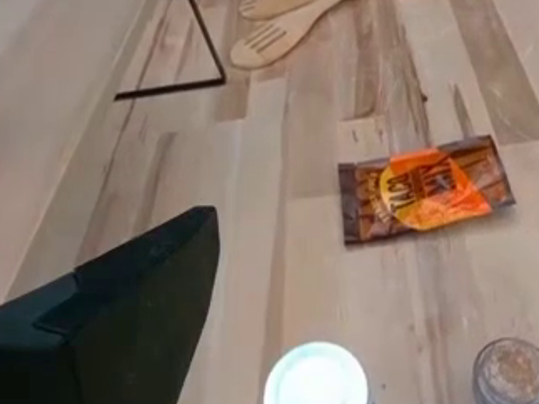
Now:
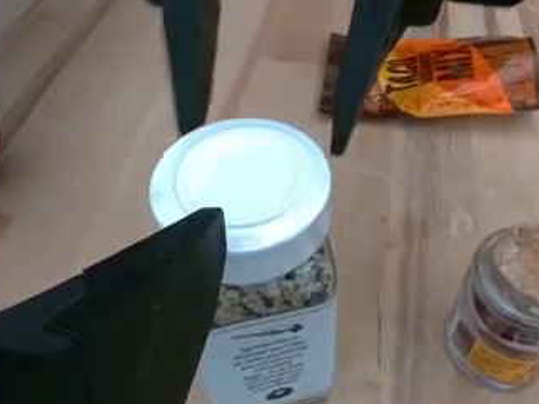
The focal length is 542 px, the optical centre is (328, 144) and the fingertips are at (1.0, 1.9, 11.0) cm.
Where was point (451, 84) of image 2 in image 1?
[440, 197]
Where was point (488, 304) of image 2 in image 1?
out of view
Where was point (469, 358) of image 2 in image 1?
out of view
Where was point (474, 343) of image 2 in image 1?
out of view
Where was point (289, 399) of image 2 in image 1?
out of view
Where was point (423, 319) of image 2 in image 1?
[454, 403]
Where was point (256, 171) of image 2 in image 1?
[319, 388]
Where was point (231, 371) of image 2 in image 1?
out of view
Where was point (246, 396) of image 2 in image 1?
out of view
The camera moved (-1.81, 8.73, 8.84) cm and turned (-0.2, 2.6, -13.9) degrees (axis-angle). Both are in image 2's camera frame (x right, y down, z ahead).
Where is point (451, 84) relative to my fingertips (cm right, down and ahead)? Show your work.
Same point in image 1: (440, 197)
Lens distortion: small
Corrected for the turn = (440, 197) rotated by (0.2, -2.6, 13.9) degrees = (399, 217)
Shift in y = 217 - 84 = 133 px
Pixels from centre = 217 - 144 = 73 px
Depth = (focal length * move down - pixels from centre * move ahead) / shift = (542 * 8.73 - 73 * 8.84) / 133 = (4731.66 - 645.32) / 133 = 4086.34 / 133 = 30.7 cm
Right of the camera = (x - centre x) * depth / focal length = (451 - 328) * 30.7 / 542 = 7.0 cm
Down from the camera = (y - centre y) * depth / focal length = (84 - 144) * 30.7 / 542 = -3.4 cm
From the fingertips = (right, down, depth) - fingertips = (7.0, -3.4, 30.7) - (1.0, 1.9, 11.0) = (6.0, -5.3, 19.7) cm
Between the fingers? no
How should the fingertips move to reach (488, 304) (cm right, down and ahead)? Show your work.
Same point in image 1: out of view, so can't triangulate
Estimated depth ≈ 17.8 cm
Right of the camera = (x - centre x) * depth / focal length = (488 - 328) * 17.8 / 542 = 5.3 cm
Down from the camera = (y - centre y) * depth / focal length = (304 - 144) * 17.8 / 542 = 5.3 cm
From the fingertips = (right, down, depth) - fingertips = (5.3, 5.3, 17.8) - (1.0, 1.9, 11.0) = (4.3, 3.4, 6.8) cm
Between the fingers? no
